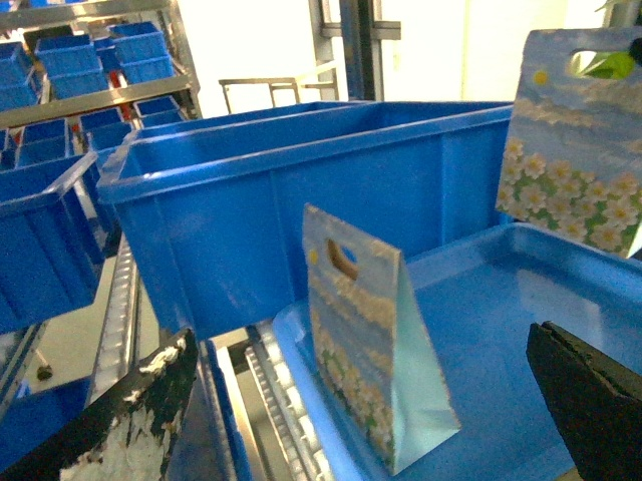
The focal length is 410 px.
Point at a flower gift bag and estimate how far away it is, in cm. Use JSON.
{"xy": [572, 169], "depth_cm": 31.9}
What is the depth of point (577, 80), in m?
0.293
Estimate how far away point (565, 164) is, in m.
0.323
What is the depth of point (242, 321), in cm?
40.7
